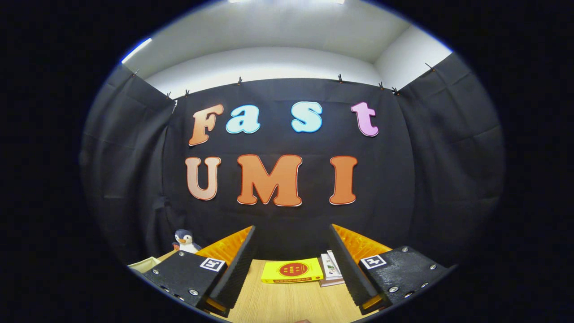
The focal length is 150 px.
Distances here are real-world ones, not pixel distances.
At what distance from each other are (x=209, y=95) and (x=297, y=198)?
42.27 inches

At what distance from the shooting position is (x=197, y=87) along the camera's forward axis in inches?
41.77

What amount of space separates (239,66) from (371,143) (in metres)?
1.50

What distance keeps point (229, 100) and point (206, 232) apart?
1.01 meters

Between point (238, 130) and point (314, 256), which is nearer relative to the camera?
point (314, 256)

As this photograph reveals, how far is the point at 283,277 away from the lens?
43.6 centimetres

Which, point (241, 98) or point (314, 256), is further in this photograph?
point (241, 98)

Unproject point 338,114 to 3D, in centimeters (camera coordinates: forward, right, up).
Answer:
(79.9, 28.1, 36.1)

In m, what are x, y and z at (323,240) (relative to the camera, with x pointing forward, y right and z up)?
(0.692, 0.174, -0.452)

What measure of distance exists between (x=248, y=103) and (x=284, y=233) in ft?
2.99

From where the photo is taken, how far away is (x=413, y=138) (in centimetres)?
75.9

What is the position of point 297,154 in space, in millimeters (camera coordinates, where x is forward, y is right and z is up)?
(764, 30, 74)

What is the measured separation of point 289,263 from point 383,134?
985 mm

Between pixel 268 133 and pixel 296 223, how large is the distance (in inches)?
22.63

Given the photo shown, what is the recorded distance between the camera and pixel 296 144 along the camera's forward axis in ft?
2.53

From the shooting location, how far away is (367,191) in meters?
0.73

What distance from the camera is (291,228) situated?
28.05 inches

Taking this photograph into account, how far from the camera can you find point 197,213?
0.75m

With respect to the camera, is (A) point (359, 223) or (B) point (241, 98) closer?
(A) point (359, 223)

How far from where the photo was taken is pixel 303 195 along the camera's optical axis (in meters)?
0.74

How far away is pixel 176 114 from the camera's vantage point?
87.3 centimetres
